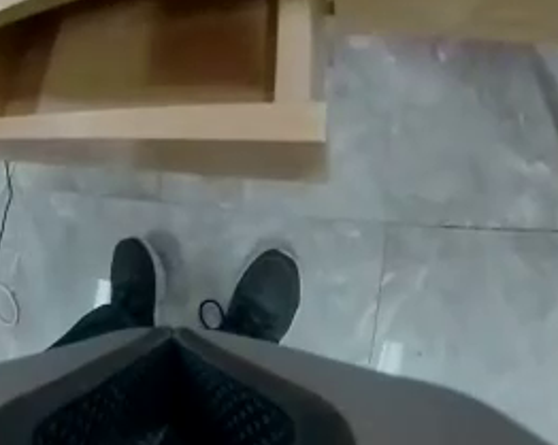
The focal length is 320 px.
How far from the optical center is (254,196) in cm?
57.8

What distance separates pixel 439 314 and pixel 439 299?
0.077ft

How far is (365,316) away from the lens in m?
0.542

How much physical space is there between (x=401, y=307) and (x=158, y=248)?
17.40 inches

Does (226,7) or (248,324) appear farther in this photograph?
(248,324)

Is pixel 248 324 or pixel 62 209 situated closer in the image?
pixel 248 324

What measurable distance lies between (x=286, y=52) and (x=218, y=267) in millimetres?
484

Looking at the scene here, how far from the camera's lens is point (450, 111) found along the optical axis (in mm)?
542

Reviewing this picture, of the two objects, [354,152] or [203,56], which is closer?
[203,56]

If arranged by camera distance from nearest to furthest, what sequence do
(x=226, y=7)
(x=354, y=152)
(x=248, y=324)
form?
(x=226, y=7)
(x=248, y=324)
(x=354, y=152)

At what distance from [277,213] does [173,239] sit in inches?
8.13

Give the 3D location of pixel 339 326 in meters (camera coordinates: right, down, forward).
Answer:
(0.103, 0.170, 0.547)

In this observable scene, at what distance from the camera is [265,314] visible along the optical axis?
1.599ft

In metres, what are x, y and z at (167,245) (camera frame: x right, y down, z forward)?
(-0.213, 0.050, 0.599)

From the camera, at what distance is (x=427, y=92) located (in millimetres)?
550

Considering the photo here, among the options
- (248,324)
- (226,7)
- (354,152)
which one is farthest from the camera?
(354,152)

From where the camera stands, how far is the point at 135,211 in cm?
61.7

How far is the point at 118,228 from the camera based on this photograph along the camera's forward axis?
2.039 ft

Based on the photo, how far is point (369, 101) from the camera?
22.20 inches

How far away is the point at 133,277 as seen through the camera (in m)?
0.525

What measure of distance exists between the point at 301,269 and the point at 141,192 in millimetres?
351

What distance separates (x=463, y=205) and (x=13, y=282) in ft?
3.357

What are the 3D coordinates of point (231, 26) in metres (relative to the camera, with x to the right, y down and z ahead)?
(-0.030, -0.152, 0.219)
